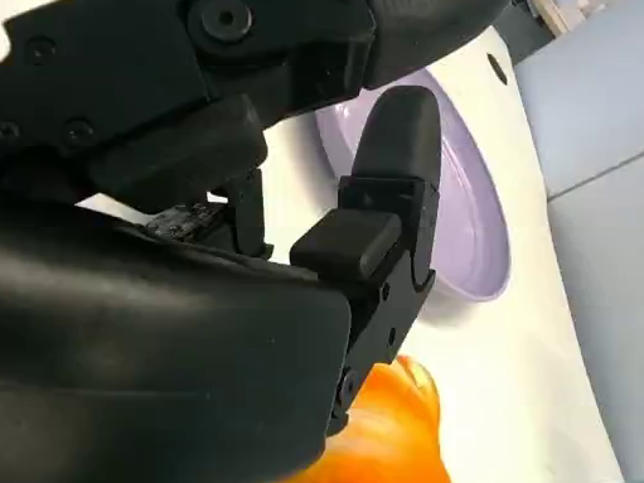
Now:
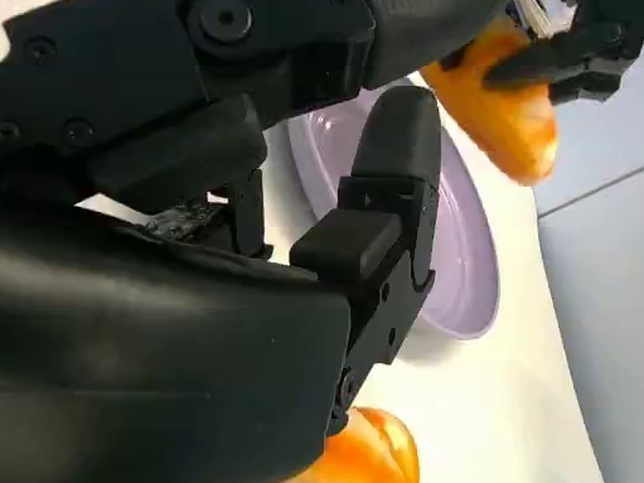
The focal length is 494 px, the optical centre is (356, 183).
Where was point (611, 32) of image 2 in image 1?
moved
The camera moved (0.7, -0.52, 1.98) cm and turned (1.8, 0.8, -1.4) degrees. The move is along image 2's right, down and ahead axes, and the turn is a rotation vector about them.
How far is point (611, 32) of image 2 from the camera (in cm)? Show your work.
Match in image 1: it moved, so can't triangulate
Estimated depth ≈ 18.8 cm
